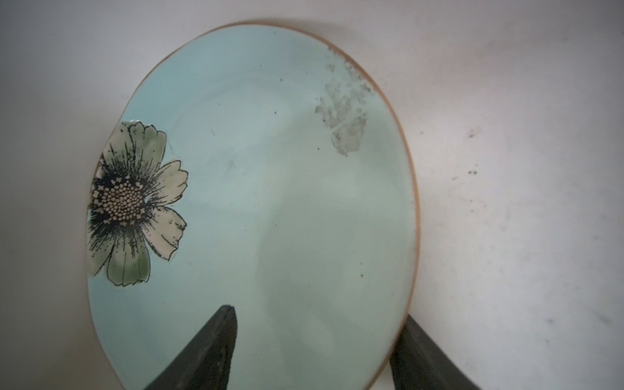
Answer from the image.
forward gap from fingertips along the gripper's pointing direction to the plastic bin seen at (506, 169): 0.022 m
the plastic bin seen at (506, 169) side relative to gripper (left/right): right
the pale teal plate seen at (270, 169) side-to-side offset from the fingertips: left: 0.020 m
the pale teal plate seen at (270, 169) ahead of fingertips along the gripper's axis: 0.051 m
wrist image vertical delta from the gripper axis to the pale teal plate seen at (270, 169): up: 0.046 m
